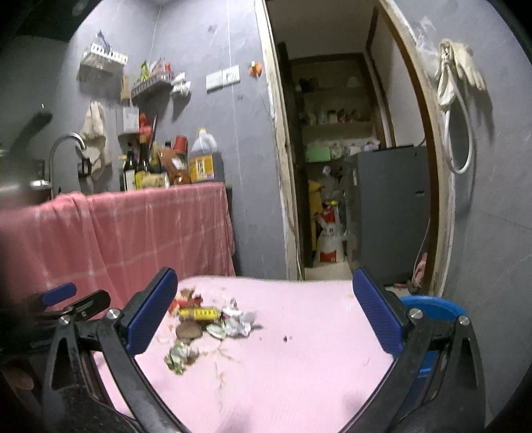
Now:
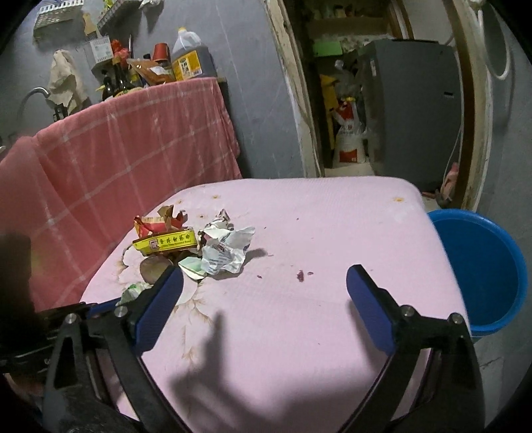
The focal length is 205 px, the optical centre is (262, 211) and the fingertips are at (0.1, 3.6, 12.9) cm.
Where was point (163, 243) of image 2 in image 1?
[197, 314]
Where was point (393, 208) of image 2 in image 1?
[346, 302]
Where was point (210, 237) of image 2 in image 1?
[227, 315]
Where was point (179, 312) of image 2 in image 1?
[209, 356]
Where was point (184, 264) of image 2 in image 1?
[211, 329]
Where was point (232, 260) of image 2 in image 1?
[243, 328]
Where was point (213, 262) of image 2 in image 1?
[234, 328]
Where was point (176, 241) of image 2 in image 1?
[206, 314]
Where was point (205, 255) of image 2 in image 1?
[229, 324]
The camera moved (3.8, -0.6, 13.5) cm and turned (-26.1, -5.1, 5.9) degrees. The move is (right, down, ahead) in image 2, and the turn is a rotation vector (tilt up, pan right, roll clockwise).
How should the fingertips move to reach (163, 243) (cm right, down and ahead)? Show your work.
Same point in image 1: (197, 314)
Lens distortion: large, but it has little effect on this depth
Without the rotation = (197, 314) rotated by (26.1, 5.1, -5.9) degrees = (228, 216)
Disparity in x = 228 − 163 = 65 px
Pixels from centre = 228 − 262 = -34 px
Depth = (focal length × move right − pixels from centre × move ahead) ÷ disparity = (205 × 3.8 − (-34) × 13.5) ÷ 65 = (779 − (-459)) ÷ 65 = 1238 ÷ 65 = 19.0 cm
Right of the camera ≈ -10.0 cm
Down from the camera ≈ 3.3 cm
From the fingertips = (right, down, depth) − fingertips = (-10.0, 3.3, 19.0) − (0.1, 3.6, 12.9) = (-10.1, -0.3, 6.1) cm
Between the fingers? no
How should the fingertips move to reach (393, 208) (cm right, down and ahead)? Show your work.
Same point in image 1: (346, 302)
Lens distortion: too large to triangulate
Depth ≈ 19.8 cm
Right of the camera ≈ 14.9 cm
Down from the camera ≈ -0.4 cm
From the fingertips = (right, down, depth) − fingertips = (14.9, -0.4, 19.8) − (0.1, 3.6, 12.9) = (14.8, -4.0, 6.9) cm
Between the fingers? no
